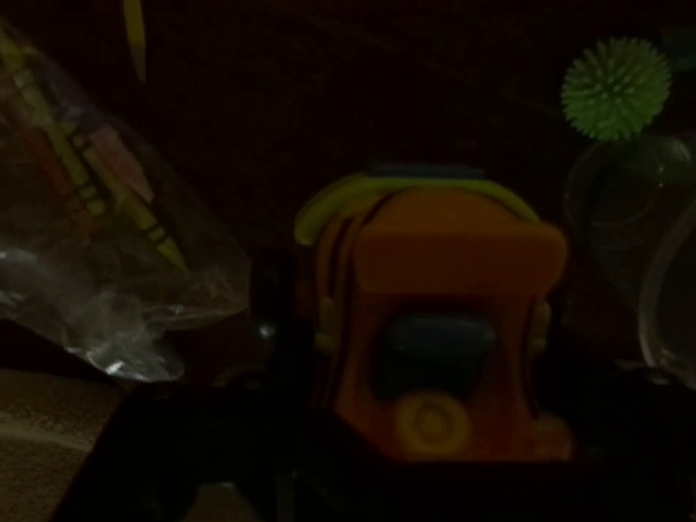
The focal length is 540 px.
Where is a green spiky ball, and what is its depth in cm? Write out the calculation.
Location: (616, 86)
Edge pixels: (616, 39), (616, 139)
Size in the image = 139 - 39 = 100 px
Physical size ≈ 4.0 cm
Depth = focal length × physical size / size in the image = 540 × 4.0 / 100 = 21.6 cm
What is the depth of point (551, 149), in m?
0.248
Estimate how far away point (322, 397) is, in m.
0.129
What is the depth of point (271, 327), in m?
0.162
